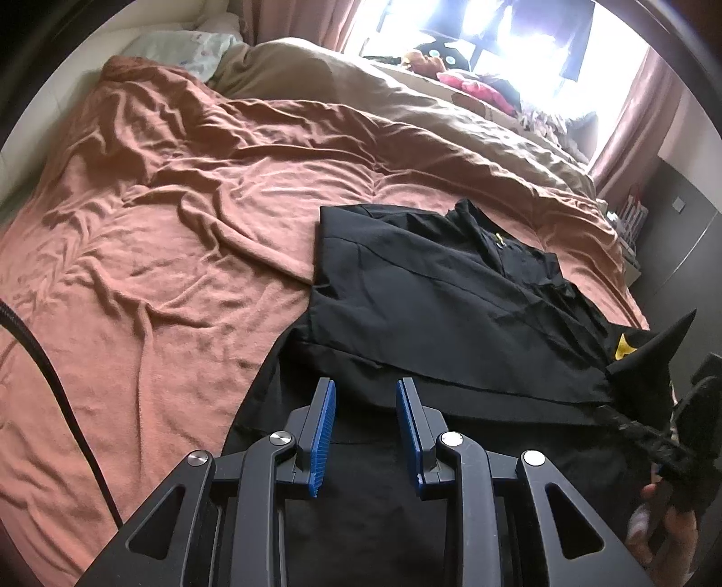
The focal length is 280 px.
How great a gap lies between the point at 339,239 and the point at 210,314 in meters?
0.15

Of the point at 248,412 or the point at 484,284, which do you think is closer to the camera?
the point at 248,412

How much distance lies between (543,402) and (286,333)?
25.5 cm

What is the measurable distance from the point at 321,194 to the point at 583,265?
0.62m

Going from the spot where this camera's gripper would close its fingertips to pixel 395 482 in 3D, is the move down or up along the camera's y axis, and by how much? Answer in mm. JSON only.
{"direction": "down", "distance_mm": 77}

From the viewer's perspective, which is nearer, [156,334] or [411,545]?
[411,545]

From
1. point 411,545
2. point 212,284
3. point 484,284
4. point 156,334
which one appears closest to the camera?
point 411,545

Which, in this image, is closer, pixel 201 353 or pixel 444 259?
pixel 201 353

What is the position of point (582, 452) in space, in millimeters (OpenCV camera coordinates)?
(236, 149, 201)

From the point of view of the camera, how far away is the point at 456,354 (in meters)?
0.24

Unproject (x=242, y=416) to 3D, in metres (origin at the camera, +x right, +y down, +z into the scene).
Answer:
(-0.077, 0.066, 0.159)

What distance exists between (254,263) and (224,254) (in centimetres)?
3.8

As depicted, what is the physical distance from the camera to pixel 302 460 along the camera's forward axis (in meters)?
0.07

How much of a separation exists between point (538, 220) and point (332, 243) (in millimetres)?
538

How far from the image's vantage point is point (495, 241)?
16.65 inches

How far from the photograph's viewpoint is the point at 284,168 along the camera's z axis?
0.42 metres

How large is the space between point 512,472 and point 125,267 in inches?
14.23

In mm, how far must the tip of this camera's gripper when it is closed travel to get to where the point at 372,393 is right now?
71

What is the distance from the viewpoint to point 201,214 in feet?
0.95

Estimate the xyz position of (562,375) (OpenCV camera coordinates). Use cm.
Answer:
(23.9, 7.3, 26.5)

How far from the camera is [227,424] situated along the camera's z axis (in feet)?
0.57

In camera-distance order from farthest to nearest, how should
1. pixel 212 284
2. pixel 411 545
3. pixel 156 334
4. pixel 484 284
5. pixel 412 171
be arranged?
1. pixel 412 171
2. pixel 484 284
3. pixel 212 284
4. pixel 156 334
5. pixel 411 545

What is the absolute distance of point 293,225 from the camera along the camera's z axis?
13.23 inches

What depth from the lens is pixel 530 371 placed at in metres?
0.25

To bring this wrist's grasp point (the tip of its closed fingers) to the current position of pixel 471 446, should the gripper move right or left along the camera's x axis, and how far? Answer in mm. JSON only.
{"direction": "right", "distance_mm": 32}

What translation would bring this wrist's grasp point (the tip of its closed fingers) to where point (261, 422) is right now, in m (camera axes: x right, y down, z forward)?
(-0.064, 0.035, 0.031)

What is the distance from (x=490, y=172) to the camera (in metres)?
0.52
